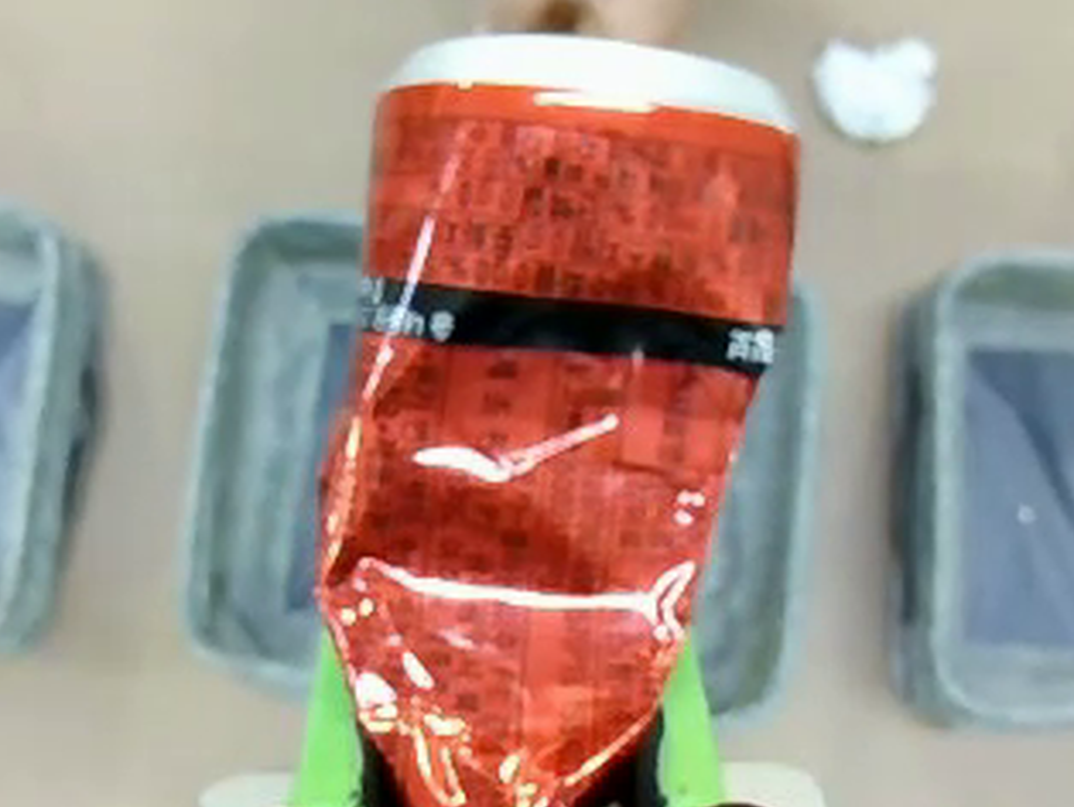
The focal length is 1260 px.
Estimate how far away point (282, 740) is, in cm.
63.0
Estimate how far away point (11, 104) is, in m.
0.714
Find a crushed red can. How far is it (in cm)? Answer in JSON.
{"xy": [579, 223], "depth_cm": 12.9}
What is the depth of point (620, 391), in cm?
13.3
